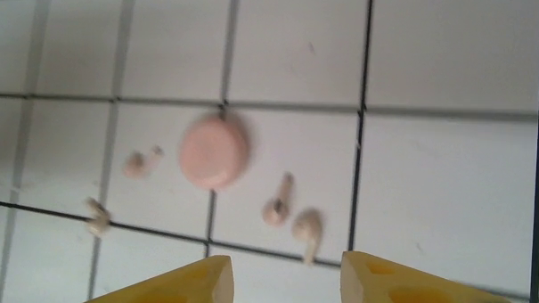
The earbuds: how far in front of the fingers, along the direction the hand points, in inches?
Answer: 4.4 in.
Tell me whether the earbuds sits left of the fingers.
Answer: No.
